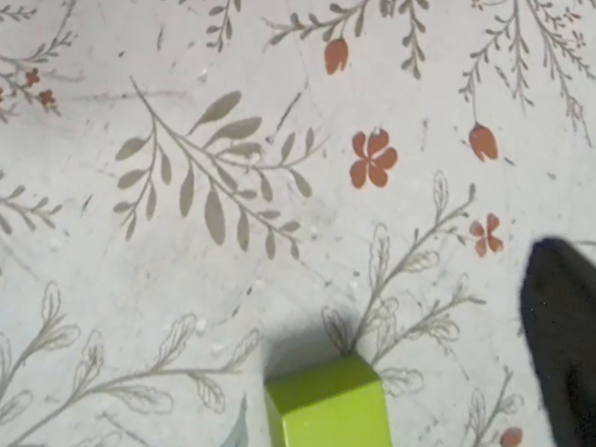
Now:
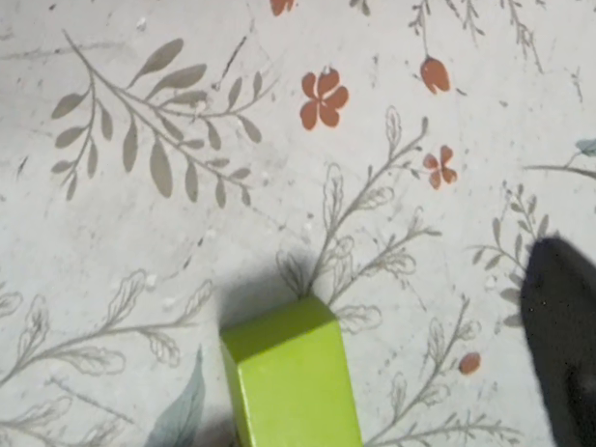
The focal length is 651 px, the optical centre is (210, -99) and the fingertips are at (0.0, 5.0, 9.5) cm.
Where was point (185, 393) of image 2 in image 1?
[229, 440]
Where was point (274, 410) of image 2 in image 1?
out of view
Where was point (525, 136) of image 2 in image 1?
[573, 210]
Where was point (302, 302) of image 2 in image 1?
[345, 359]
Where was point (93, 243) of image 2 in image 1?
[148, 284]
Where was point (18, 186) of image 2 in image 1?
[82, 223]
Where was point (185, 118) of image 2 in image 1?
[240, 168]
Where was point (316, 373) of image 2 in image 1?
[357, 431]
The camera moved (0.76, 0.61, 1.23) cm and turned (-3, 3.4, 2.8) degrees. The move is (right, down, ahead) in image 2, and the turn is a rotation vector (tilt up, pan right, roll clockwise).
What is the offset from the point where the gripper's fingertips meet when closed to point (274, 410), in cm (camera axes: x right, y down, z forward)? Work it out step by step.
Match in image 1: out of view, so can't triangulate
Depth ≈ 16.6 cm
Right of the camera ≈ 1.6 cm
Down from the camera ≈ 12.2 cm
Offset = (right, down, depth) - fingertips = (1.6, 12.2, 16.6) - (0.0, 5.0, 9.5) = (1.6, 7.2, 7.1) cm
Would closing now pinch that exact spot? no
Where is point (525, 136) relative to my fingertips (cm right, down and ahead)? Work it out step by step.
Match in image 1: (573, 210)
Lens distortion: small
Without the rotation = (573, 210) rotated by (3, -3.4, -2.8) degrees = (530, 145)
Parallax in y = 145 - 136 = 9 px, too small to triangulate
Depth ≈ 21.2 cm
Right of the camera ≈ 10.3 cm
Down from the camera ≈ 7.2 cm
Offset = (right, down, depth) - fingertips = (10.3, 7.2, 21.2) - (0.0, 5.0, 9.5) = (10.3, 2.2, 11.7) cm
Would closing now pinch that exact spot? no
